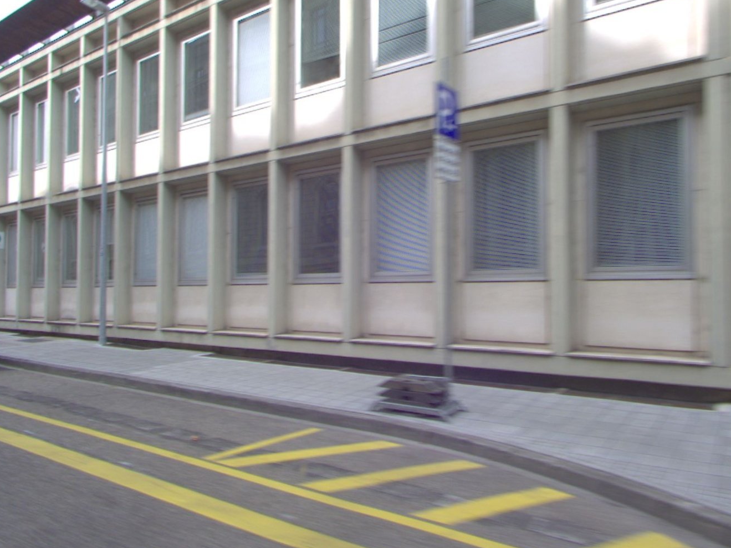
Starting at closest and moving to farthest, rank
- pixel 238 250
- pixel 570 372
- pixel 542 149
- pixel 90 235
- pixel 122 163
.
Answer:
pixel 570 372 < pixel 542 149 < pixel 238 250 < pixel 122 163 < pixel 90 235

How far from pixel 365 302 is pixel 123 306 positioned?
787 cm

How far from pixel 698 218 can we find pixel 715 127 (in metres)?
1.11

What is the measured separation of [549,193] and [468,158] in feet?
5.02

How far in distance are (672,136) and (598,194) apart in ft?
4.14

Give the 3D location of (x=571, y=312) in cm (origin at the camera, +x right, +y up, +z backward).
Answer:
(298, -53, -776)

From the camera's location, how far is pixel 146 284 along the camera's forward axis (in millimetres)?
14387

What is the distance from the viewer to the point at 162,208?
13.6 metres

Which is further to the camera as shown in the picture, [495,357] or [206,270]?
[206,270]

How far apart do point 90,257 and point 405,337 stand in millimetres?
10826

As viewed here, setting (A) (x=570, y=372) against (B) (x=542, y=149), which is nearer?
(A) (x=570, y=372)

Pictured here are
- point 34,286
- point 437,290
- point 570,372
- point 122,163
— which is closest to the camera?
point 570,372

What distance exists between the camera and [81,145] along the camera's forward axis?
16.0m

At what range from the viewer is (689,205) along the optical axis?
23.1ft

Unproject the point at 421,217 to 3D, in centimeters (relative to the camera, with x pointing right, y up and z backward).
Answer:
(99, 95, -953)

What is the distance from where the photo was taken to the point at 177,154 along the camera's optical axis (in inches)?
543

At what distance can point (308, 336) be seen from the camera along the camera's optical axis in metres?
10.8

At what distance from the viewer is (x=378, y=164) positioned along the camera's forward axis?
396 inches

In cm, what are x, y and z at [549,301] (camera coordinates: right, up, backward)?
(278, -40, -813)

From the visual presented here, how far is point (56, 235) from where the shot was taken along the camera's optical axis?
17.1 m

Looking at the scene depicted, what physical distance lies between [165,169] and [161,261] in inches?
86.7

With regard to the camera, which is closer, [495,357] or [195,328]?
[495,357]

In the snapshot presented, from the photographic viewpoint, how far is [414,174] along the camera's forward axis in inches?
380
